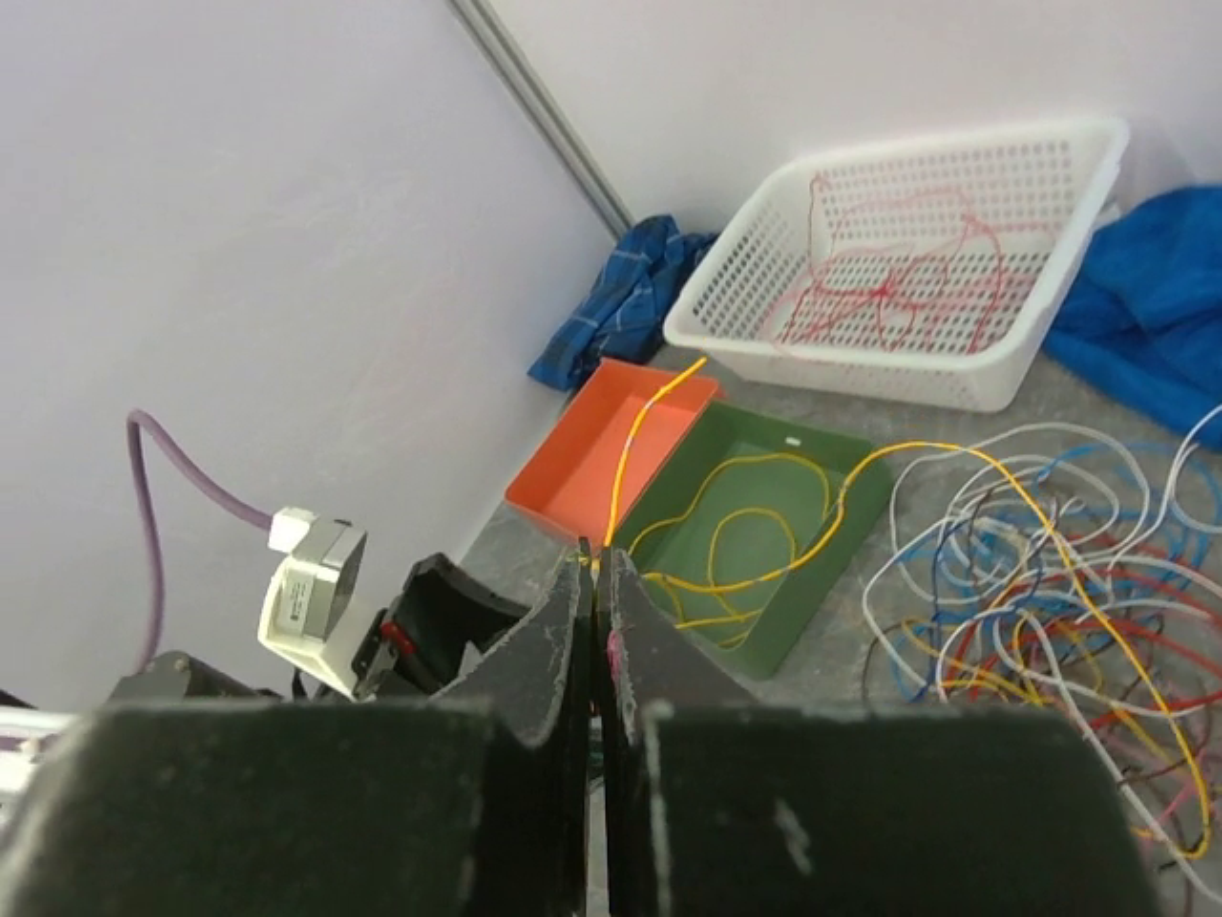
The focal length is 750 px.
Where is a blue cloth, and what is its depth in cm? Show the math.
Position in the image: (617, 319)
Opposite edges: (572, 389), (681, 234)
Size in pixels = √((681 - 572)² + (389 - 234)²) = 189 px
Real size ≈ 22.7 cm
Depth = focal length × real size / size in pixels = 750 × 22.7 / 189 = 90.1 cm
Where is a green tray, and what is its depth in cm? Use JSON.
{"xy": [753, 545], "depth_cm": 65.2}
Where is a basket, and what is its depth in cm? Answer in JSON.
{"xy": [902, 272], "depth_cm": 74.7}
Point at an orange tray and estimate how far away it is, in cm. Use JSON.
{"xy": [562, 488], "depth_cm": 85.1}
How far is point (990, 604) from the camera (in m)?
0.505
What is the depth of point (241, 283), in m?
0.752
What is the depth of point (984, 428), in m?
0.595
